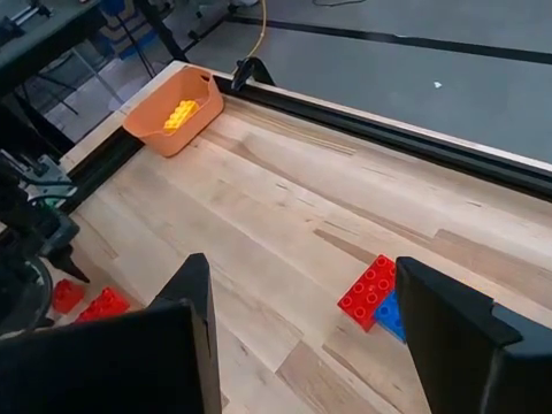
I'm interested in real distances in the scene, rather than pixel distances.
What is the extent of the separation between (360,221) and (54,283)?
439mm

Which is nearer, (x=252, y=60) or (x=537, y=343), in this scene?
(x=537, y=343)

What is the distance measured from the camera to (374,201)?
407 millimetres

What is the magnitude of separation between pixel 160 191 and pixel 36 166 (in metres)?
0.308

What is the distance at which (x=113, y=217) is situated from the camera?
0.590 m

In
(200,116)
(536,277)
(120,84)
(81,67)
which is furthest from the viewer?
(81,67)

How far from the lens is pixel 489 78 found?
5.318 feet

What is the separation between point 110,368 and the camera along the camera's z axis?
0.051m

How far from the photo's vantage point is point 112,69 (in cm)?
345.9

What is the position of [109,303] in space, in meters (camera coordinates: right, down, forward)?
(-0.193, 0.112, 0.454)

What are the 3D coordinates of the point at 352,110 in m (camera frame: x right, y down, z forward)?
(0.105, -0.131, 0.500)

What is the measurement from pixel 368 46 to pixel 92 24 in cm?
167.5

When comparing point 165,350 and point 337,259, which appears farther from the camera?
point 337,259

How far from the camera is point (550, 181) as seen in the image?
1.054 feet

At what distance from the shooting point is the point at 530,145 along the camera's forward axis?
1327 millimetres

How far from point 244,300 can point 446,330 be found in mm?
344

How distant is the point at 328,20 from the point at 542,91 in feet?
5.022

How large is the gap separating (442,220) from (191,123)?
0.418 metres

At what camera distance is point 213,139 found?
607mm

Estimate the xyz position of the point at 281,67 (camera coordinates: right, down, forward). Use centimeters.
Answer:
(3.9, -89.5, 239.7)

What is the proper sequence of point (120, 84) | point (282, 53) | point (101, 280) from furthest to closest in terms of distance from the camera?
point (120, 84), point (282, 53), point (101, 280)

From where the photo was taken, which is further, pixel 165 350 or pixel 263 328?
pixel 263 328

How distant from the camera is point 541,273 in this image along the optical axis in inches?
11.52
